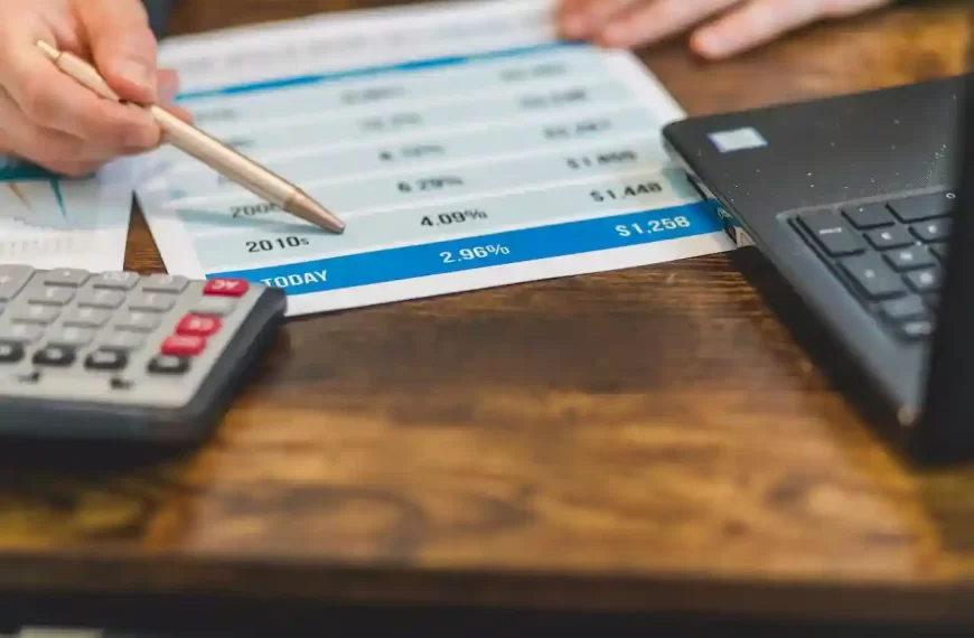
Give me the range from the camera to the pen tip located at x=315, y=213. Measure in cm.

approximately 56.1 cm

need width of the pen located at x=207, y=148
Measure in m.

approximately 0.009 m

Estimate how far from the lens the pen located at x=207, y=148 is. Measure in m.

approximately 0.577 m

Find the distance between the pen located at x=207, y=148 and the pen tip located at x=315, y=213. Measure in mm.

approximately 50 mm

